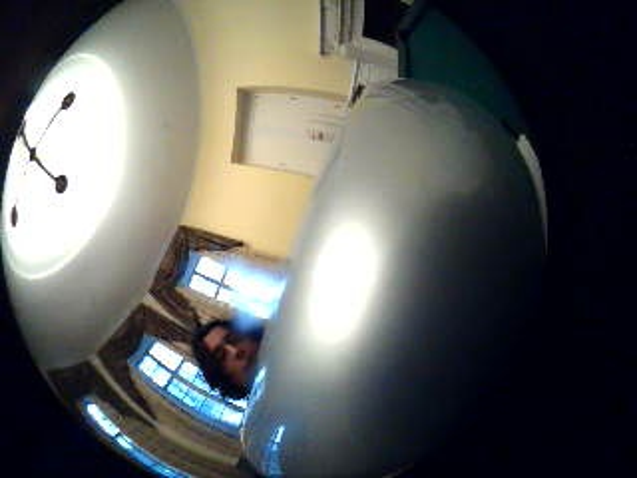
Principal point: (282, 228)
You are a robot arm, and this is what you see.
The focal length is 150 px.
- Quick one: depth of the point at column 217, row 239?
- 8.9 ft
